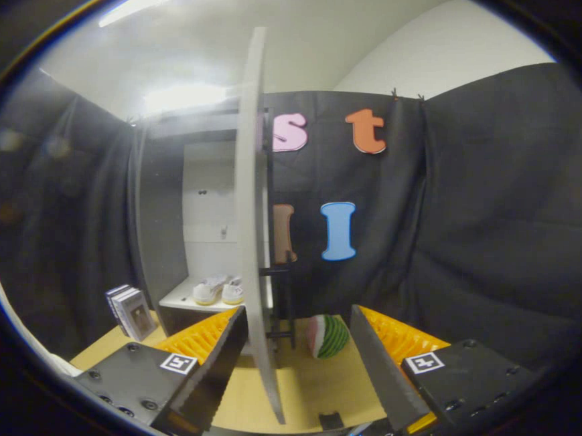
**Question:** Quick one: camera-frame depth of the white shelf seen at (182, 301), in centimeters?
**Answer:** 55.9

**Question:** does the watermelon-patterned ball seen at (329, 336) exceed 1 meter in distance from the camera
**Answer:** No.

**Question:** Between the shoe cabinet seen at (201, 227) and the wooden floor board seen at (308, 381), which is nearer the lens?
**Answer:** wooden floor board

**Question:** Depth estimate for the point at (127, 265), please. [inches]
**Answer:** 36.9

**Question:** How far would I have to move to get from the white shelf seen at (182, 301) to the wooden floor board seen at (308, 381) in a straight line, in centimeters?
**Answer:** 49.0

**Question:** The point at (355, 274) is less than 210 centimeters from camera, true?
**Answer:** Yes.

